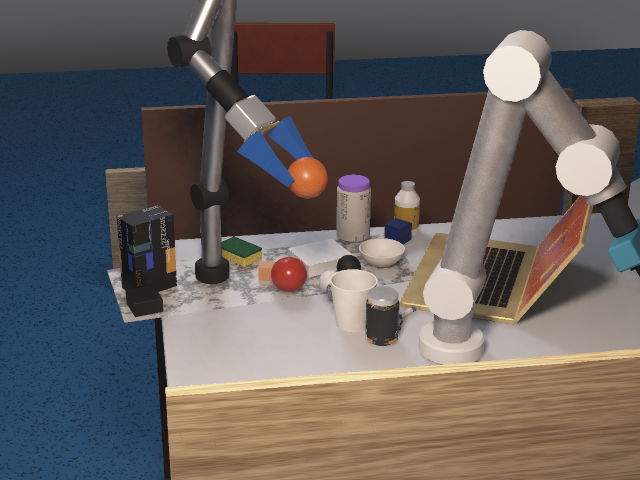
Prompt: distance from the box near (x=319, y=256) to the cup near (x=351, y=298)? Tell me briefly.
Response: ~0.29 meters

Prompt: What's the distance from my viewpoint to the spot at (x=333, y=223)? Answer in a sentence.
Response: The spot at (x=333, y=223) sits about 3.01 meters away.

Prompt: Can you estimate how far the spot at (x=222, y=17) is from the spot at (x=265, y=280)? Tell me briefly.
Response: Roughly 0.58 meters.

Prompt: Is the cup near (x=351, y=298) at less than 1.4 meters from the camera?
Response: no

